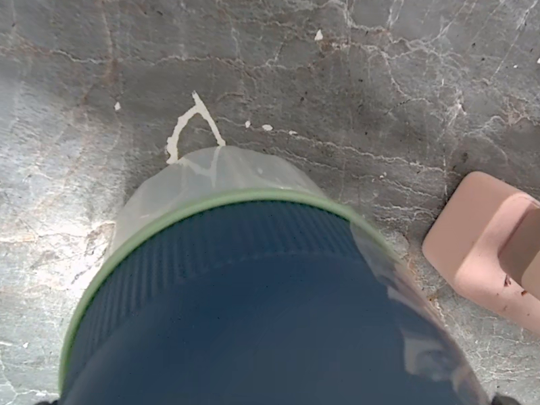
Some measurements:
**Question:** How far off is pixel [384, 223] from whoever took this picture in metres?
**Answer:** 0.19 meters

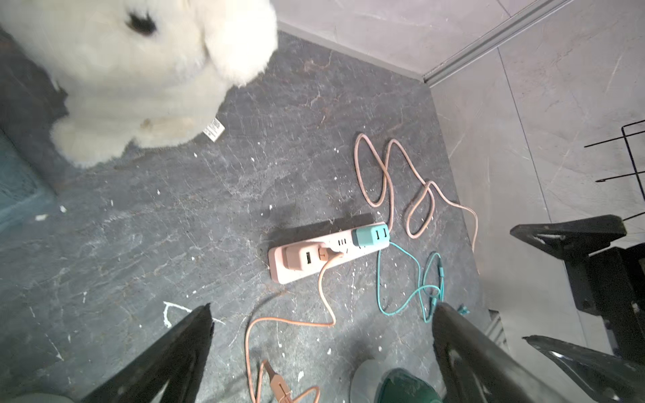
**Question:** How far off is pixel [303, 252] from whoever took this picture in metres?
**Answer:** 0.26 meters

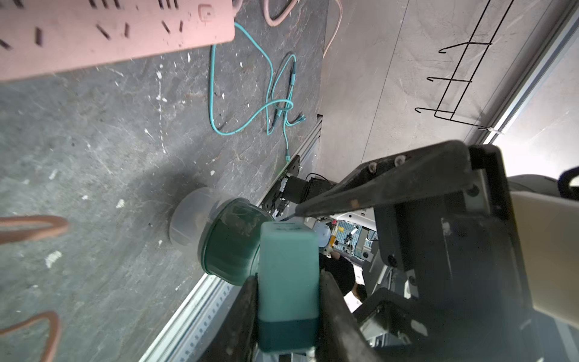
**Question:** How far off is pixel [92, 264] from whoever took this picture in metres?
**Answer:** 0.17 meters

